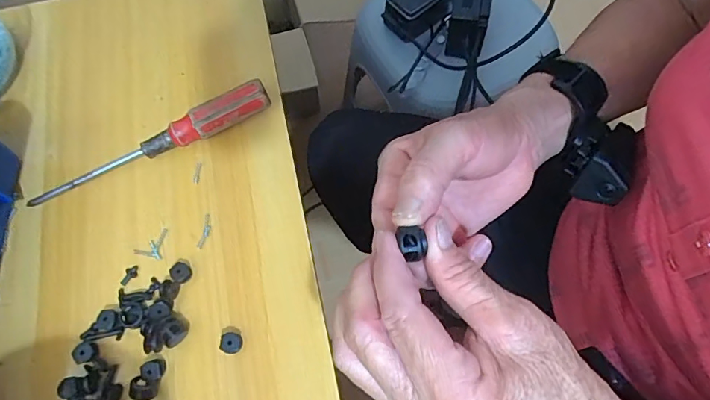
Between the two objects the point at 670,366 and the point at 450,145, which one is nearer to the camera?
the point at 450,145

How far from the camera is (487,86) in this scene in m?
0.62

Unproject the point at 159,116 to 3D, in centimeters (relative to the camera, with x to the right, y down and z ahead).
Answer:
(-16.5, -7.1, 38.0)

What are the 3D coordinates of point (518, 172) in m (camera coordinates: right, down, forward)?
(0.096, -0.016, 0.263)

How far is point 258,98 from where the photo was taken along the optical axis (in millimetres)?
348

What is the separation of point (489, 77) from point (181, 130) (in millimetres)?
432

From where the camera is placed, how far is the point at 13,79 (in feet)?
1.28

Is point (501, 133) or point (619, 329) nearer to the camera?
point (501, 133)

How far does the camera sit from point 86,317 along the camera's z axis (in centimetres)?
31.5

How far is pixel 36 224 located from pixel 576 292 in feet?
1.40

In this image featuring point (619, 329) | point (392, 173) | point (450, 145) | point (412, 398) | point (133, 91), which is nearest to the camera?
point (412, 398)

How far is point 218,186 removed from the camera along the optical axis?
1.142 ft

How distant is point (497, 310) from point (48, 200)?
0.34 meters

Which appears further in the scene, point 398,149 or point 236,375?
point 236,375

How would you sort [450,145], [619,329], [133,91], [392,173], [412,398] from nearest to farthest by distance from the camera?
[412,398] < [450,145] < [392,173] < [619,329] < [133,91]

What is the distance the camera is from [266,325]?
12.13 inches

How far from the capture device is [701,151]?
0.22m

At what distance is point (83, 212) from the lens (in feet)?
1.13

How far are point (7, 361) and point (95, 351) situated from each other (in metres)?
0.07

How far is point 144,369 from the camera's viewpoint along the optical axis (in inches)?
11.47

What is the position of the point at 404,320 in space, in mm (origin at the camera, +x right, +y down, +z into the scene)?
(20, 49, 183)

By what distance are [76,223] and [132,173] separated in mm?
54

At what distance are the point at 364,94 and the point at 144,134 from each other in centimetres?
55.3
